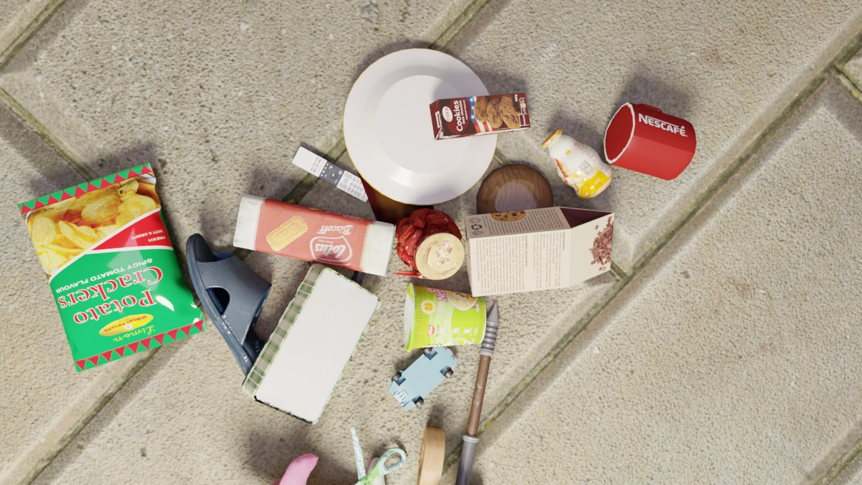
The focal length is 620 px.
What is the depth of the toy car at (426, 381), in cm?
92.5
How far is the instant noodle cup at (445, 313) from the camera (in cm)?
89.4
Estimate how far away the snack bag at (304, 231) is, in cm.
88.6
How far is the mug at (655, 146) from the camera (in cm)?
88.7
